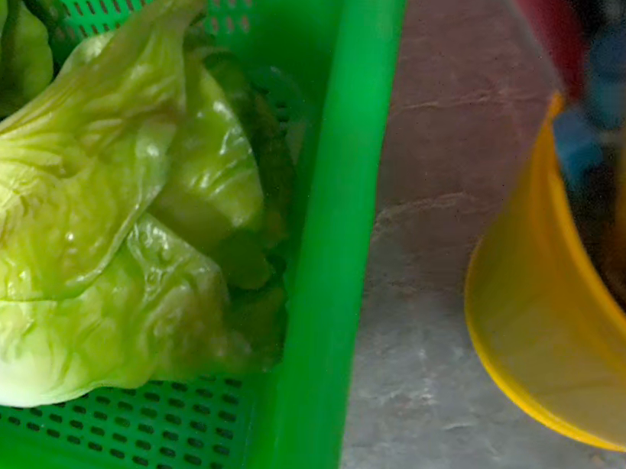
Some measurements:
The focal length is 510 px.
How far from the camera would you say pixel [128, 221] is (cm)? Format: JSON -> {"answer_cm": 13.2}
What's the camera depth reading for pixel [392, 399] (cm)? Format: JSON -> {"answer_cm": 20.7}
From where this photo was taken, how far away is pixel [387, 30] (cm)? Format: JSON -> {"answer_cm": 14.0}
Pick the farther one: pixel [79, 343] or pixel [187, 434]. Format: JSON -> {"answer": "pixel [187, 434]"}
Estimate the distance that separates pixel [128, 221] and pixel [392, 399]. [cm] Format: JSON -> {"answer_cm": 12.6}
